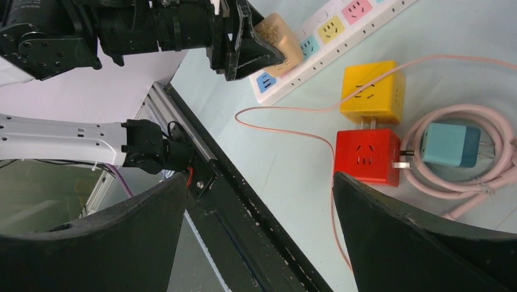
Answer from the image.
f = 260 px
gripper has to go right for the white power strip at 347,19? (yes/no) yes
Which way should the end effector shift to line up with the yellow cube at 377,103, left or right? right
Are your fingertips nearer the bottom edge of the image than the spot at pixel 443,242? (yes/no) no
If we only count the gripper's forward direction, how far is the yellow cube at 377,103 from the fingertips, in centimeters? 13.9 centimeters
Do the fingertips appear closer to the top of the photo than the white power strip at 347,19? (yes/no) no
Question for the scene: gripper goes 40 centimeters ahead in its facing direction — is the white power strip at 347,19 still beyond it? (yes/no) no
